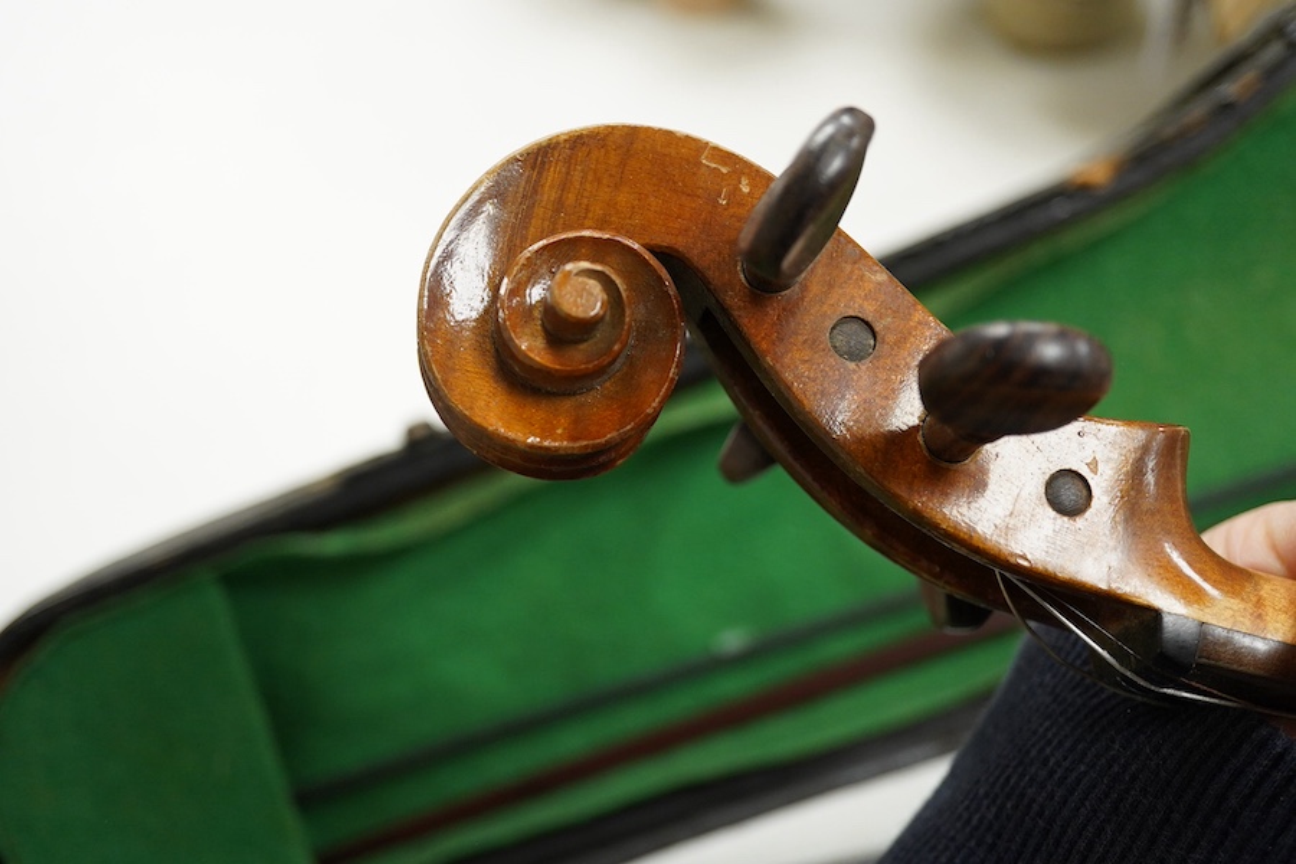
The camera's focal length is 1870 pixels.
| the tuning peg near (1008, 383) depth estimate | 22.6 centimeters |
